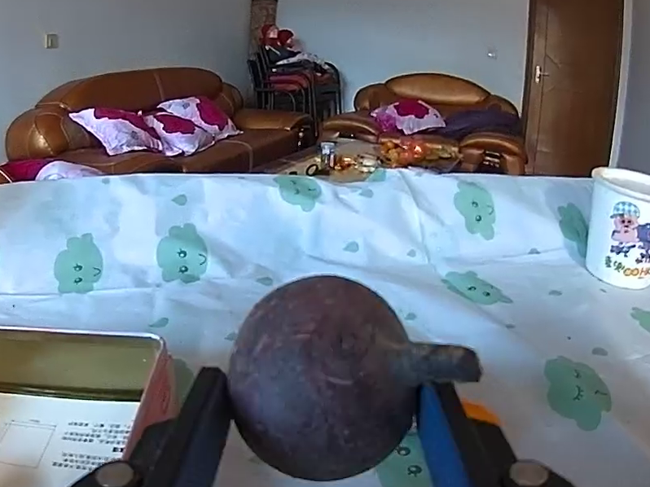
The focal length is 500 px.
Does hugging the left side of the frame give more or less clearance from the white mug than hugging the right side?
A: less
B: more
Answer: B
The dark brown fruit @ column 325, row 366 is smaller than the white mug in real life: true or false?
A: true
B: false
Answer: A
With image x growing to the right, if the target is the white mug and the gripper is at the dark brown fruit @ column 325, row 366, is the error (target x minus gripper x) positive or negative?
A: negative
B: positive
Answer: B
Zoomed in at the bottom of this image and scrolling up, which of the dark brown fruit @ column 325, row 366 or the white mug comes into view first?
A: the dark brown fruit
B: the white mug
Answer: A
Applying a synthetic depth-of-field filter focused right near the lens, which would lose more detail, the dark brown fruit @ column 325, row 366 or the white mug?
A: the white mug
B: the dark brown fruit
Answer: A
If the length of the dark brown fruit @ column 325, row 366 is found by multiplying the length of the white mug by some factor, would a factor smaller than 1 be wrong?
A: no
B: yes
Answer: A
